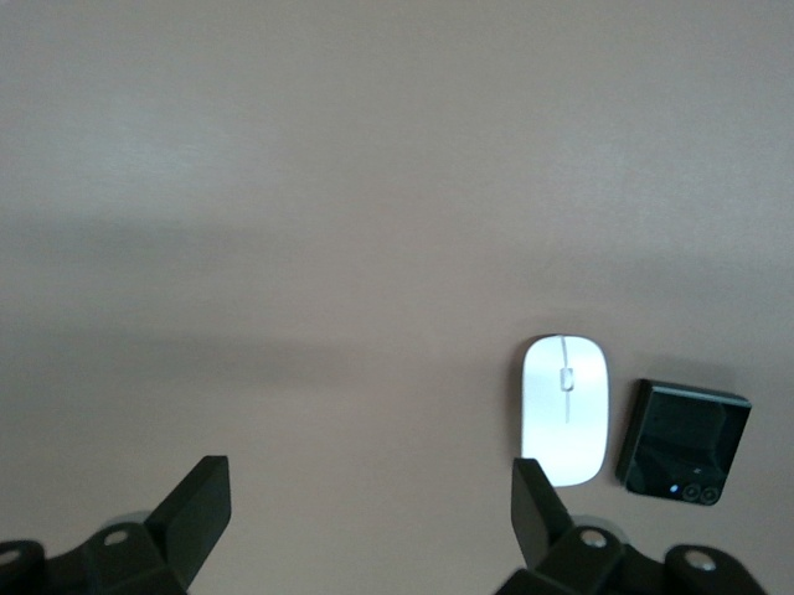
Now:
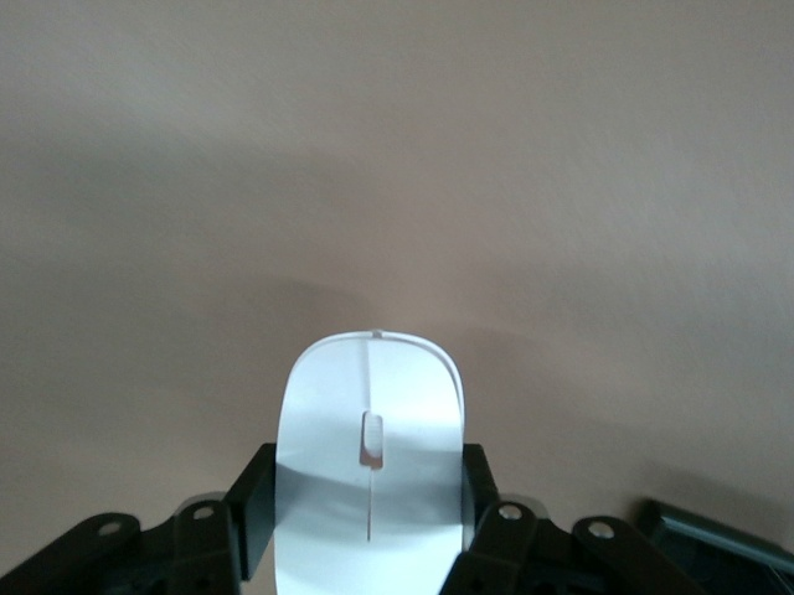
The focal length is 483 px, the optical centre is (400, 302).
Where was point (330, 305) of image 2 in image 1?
[412, 289]
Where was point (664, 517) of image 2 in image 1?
[652, 385]
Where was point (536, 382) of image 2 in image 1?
[553, 313]
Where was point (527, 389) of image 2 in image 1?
[548, 319]
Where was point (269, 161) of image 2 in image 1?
[360, 204]
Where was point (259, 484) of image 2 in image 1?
on the gripper
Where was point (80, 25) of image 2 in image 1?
[228, 142]
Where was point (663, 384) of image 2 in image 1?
[634, 299]
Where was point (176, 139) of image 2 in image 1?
[297, 201]
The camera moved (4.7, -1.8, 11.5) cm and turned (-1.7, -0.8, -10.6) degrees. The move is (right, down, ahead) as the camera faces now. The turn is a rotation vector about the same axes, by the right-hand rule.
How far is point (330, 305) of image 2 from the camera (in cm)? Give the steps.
In image 1: (412, 289)
Lens distortion: small
Without the rotation = (412, 289) rotated by (1.7, 0.8, 10.6) degrees = (422, 278)
Disparity in x = 422 - 330 = 92 px
Pixels from centre = 422 - 400 = 22 px
Depth = (focal length * move right - pixels from centre * move ahead) / disparity = (483 * 4.7 - 22 * 11.5) / 92 = (2270.1 - 253) / 92 = 2017.1 / 92 = 21.9 cm
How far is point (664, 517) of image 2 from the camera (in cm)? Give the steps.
In image 1: (652, 385)
Lens distortion: small
Without the rotation = (652, 385) rotated by (1.7, 0.8, 10.6) degrees = (641, 416)
Disparity in y = 416 - 517 = -101 px
Pixels from centre = 416 - 302 = 114 px
Depth = (focal length * move down - pixels from centre * move ahead) / disparity = (483 * (-1.8) - 114 * 11.5) / (-101) = (-869.4 - 1311) / (-101) = -2180.4 / (-101) = 21.6 cm
